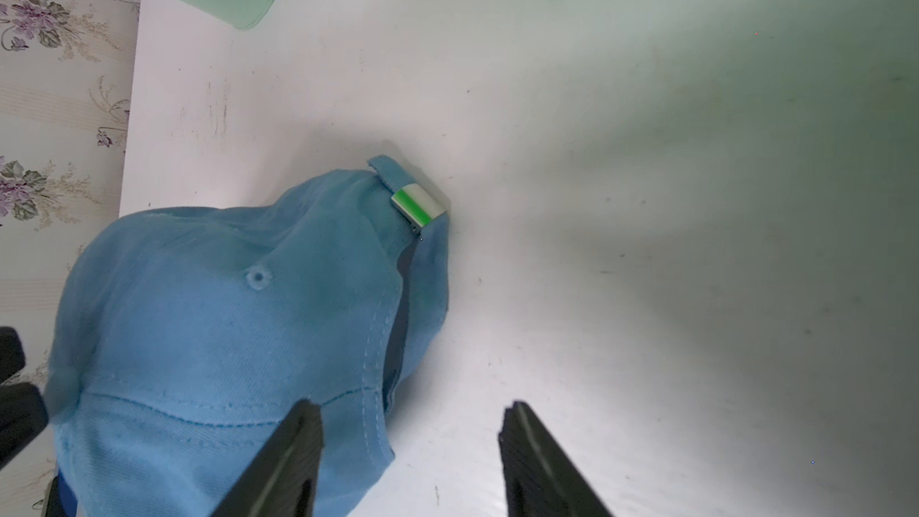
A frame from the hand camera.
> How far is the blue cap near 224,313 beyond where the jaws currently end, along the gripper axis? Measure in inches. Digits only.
1.1
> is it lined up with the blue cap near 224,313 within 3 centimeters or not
no
